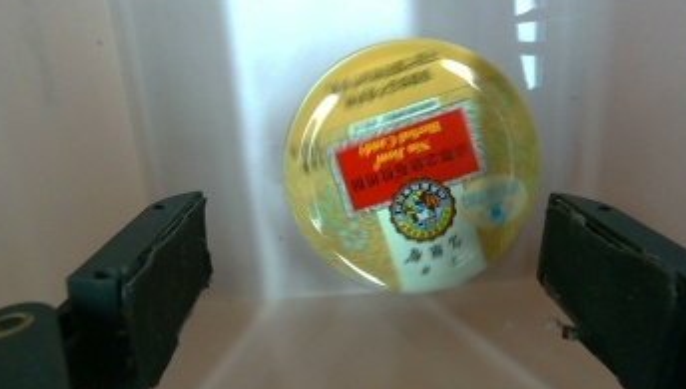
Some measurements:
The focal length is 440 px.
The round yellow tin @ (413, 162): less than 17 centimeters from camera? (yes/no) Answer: Yes.
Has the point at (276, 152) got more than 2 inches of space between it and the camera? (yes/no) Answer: Yes.
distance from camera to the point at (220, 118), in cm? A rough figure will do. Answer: Around 14 centimeters.
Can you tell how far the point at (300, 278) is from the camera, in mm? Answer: Around 155 millimeters.
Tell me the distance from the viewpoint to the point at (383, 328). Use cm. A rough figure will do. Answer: Around 14 centimeters.
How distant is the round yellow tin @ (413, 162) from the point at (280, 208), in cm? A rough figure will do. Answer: Around 5 centimeters.
